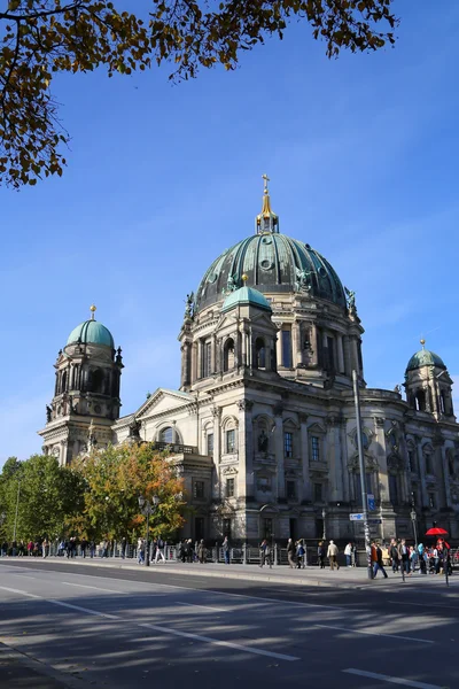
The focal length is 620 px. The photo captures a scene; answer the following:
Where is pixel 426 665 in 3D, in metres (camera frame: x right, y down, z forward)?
(2.86, 4.66, 9.06)

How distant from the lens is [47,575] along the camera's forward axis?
28031 mm

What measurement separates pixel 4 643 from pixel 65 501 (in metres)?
50.1

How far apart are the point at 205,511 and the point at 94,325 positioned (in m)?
34.1

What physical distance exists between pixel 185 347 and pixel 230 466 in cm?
2334

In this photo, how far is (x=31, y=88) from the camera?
10.0m

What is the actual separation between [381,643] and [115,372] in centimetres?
6989

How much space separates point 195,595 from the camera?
19516mm

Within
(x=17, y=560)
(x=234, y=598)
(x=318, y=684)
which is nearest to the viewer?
(x=318, y=684)

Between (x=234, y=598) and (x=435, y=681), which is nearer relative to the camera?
(x=435, y=681)

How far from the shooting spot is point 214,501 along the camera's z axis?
53.8 metres

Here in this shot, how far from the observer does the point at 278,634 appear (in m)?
11.8

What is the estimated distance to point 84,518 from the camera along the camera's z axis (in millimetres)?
54875

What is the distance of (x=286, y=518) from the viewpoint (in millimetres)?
52719

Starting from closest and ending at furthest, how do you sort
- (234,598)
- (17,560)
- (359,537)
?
(234,598), (17,560), (359,537)

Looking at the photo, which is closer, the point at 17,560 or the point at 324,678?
the point at 324,678

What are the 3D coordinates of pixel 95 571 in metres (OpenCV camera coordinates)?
(-6.84, 11.60, 31.95)

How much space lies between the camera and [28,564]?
3981 cm

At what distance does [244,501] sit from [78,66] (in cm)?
4337

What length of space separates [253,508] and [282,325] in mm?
23322

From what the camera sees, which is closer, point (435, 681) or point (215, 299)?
point (435, 681)

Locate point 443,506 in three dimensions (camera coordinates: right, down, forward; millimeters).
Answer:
(23678, 17965, 69062)

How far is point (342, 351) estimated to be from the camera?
7106cm
